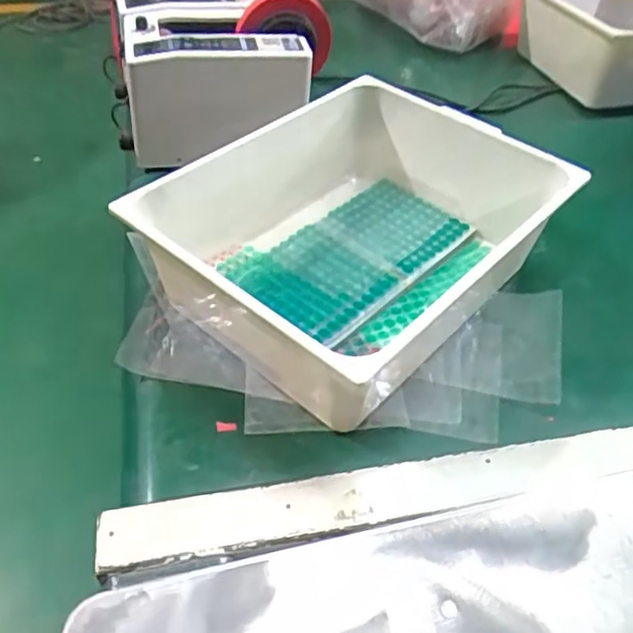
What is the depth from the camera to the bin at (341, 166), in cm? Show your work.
Edge pixels: (215, 339), (450, 107)
True span across the view ≈ 32.7 cm
Apparent span = √((450 - 215)² + (339 - 107)²) = 330 px
Focal length ≈ 630 px
Depth = focal length × true span / apparent span = 630 × 32.7 / 330 = 62.4 cm
